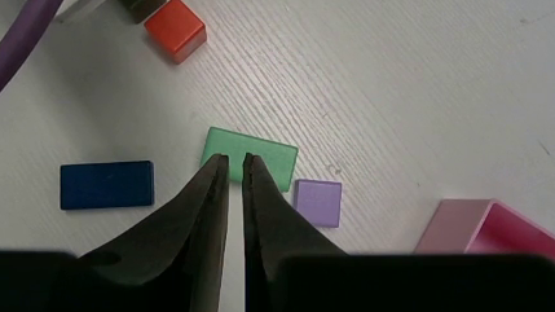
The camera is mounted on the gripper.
Between the blue brick at (x=115, y=184) and the green brick at (x=278, y=156), the one closer to the gripper's fingertips is the green brick.
The green brick at (x=278, y=156) sits, compared with the pink tray at (x=462, y=225), to the left in the photo.
If the red block at (x=175, y=26) were picked up and set down at the green brick at (x=278, y=156), it would have traveled across the image to the right.
Direction to move the gripper sideways, toward the purple cube at (x=316, y=197): right.
